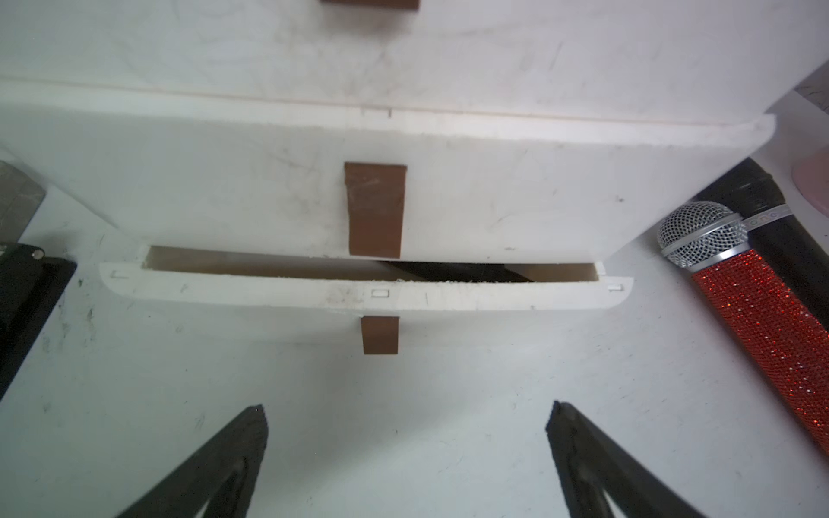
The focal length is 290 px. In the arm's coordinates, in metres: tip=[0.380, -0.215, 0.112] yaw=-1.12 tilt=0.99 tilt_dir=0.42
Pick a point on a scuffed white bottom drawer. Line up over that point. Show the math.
Scuffed white bottom drawer: at (269, 295)
Spot straight below the gripper: (401, 427)
Gap right in the image: about -0.065 m
Gap up in the image: about 0.049 m
Image right, in the arm's axes = (cos(yaw), sin(yaw)) = (cos(-1.12), sin(-1.12)) = (0.436, -0.900)
Image up, in the arm's axes = (-sin(yaw), cos(yaw)) = (0.900, 0.436)
Move = gap right * image right + gap up * image up = -0.065 * (0.436, -0.900) + 0.049 * (0.900, 0.436) = (0.016, 0.080) m
New position = tip + move = (0.380, -0.215) + (0.016, 0.080) = (0.396, -0.135) m
Length of the move = sqrt(0.016^2 + 0.080^2) = 0.082 m
Lined up before the move (within 0.02 m)? 0.082 >= 0.02, so no
